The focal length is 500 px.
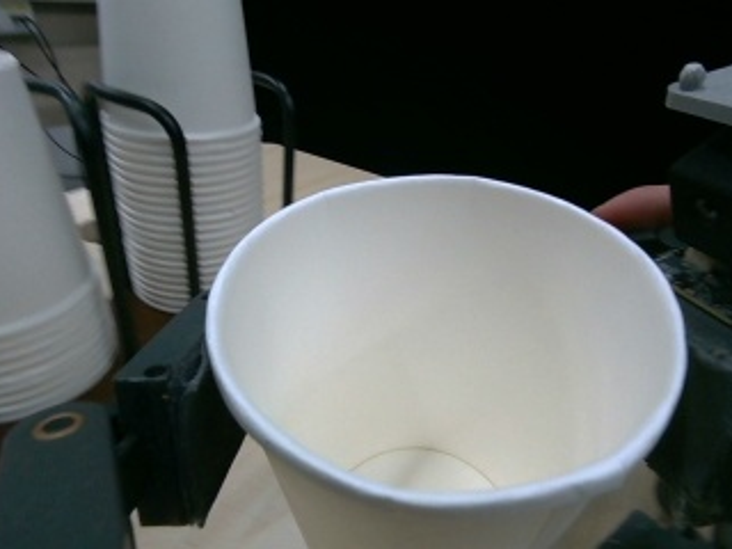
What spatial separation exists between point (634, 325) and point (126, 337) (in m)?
0.216

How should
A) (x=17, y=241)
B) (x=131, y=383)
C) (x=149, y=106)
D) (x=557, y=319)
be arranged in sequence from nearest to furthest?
(x=131, y=383) < (x=557, y=319) < (x=17, y=241) < (x=149, y=106)

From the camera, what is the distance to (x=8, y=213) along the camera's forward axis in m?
0.178

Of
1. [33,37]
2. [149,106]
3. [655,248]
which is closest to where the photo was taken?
[655,248]

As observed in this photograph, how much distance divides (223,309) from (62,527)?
0.032m

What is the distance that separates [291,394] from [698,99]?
126mm

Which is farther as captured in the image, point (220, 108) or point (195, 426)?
point (220, 108)

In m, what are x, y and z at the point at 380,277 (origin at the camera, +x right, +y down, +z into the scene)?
(0.003, 0.001, 0.099)

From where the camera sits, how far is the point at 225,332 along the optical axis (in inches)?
2.83

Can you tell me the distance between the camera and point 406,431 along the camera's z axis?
0.127 m

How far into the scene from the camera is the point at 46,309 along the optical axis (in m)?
0.197

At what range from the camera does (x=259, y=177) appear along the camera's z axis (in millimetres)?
269

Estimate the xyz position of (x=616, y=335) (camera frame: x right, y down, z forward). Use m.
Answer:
(0.040, 0.010, 0.077)

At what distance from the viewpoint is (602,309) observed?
80mm

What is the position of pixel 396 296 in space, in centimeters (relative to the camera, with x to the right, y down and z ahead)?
(0.6, 0.4, 10.2)

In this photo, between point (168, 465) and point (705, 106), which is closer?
point (168, 465)

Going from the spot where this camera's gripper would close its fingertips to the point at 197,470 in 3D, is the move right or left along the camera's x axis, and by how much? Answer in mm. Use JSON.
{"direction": "left", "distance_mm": 40}

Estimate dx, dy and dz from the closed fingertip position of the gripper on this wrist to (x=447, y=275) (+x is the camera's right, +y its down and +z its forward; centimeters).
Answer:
(0.1, -0.7, -1.4)

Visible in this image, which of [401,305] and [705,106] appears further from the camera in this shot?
[705,106]

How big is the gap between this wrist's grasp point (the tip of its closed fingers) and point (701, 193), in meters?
0.083

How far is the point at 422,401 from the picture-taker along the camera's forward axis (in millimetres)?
120

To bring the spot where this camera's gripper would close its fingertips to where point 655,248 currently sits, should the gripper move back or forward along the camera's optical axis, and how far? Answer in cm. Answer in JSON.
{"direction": "forward", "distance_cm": 4.5}

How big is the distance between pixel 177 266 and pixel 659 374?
0.782ft

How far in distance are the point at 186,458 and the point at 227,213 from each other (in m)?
0.198

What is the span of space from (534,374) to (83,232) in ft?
1.189

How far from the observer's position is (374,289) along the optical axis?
0.329 feet

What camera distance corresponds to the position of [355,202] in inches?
3.63
